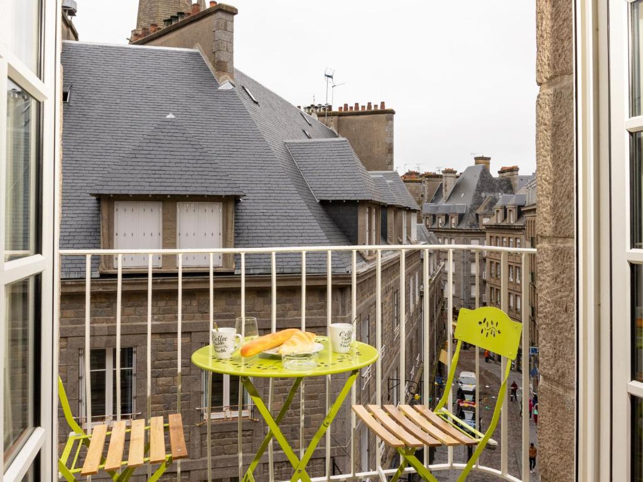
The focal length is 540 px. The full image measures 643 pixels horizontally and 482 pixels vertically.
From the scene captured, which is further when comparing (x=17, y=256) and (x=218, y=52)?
(x=218, y=52)

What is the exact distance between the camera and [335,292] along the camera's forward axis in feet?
33.4

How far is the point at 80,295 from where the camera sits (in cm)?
890

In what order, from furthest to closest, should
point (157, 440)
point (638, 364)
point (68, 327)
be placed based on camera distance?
1. point (68, 327)
2. point (157, 440)
3. point (638, 364)

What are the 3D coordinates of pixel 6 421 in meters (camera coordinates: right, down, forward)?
(-0.80, 0.46, 1.35)

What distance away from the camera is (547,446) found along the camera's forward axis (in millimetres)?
1976

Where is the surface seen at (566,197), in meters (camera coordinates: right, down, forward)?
(0.86, -0.15, 1.88)

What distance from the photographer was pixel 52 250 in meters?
1.75

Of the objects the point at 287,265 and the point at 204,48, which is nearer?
the point at 287,265

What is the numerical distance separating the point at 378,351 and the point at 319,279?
716cm

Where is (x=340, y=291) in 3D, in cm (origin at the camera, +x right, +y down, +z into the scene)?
(36, 97, 1027)

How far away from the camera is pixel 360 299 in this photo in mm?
11375

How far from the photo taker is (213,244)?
982 centimetres

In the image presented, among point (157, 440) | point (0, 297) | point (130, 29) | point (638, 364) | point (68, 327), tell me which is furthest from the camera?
point (130, 29)

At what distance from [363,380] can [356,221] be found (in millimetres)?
3603

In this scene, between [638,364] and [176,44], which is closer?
[638,364]

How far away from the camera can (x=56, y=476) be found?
182 centimetres

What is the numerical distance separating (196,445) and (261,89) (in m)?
11.4

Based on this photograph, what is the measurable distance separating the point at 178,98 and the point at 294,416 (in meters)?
7.79

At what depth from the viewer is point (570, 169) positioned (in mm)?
1849

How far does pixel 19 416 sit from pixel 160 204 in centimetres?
842

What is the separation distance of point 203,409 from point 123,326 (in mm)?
1960

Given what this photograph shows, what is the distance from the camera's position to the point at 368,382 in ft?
41.3
